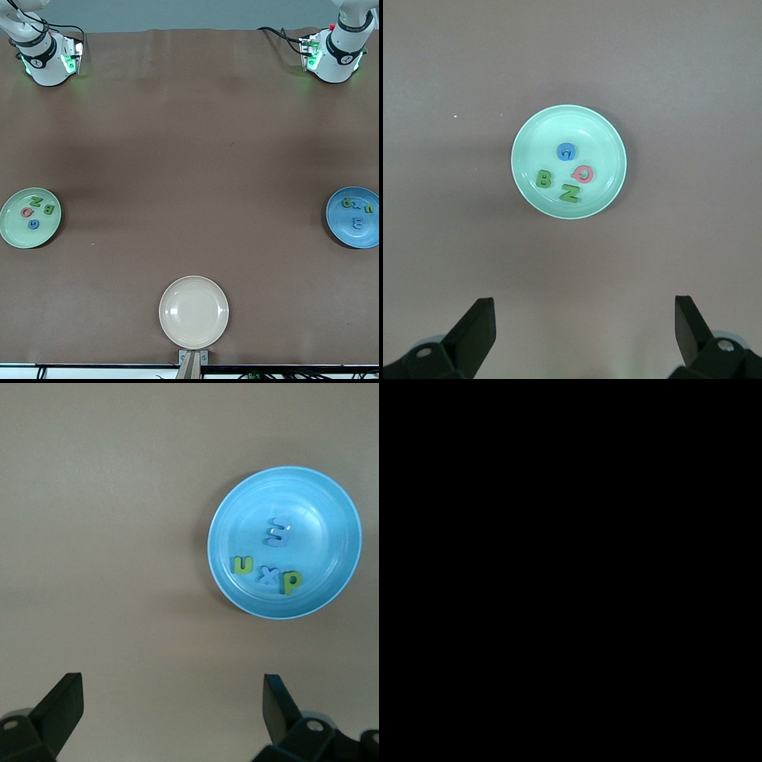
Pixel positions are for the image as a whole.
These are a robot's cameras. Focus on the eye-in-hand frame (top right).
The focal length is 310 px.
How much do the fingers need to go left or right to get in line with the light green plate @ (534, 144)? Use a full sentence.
The side-to-side move that centers the gripper on the light green plate @ (534, 144) is 10.9 centimeters to the left.
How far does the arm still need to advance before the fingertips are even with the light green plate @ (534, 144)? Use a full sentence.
To be level with the light green plate @ (534, 144), the gripper must still advance 38.9 centimeters.
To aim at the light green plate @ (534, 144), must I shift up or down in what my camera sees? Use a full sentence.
Going by the hand-eye camera, the hand must shift toward the light green plate @ (534, 144) up.
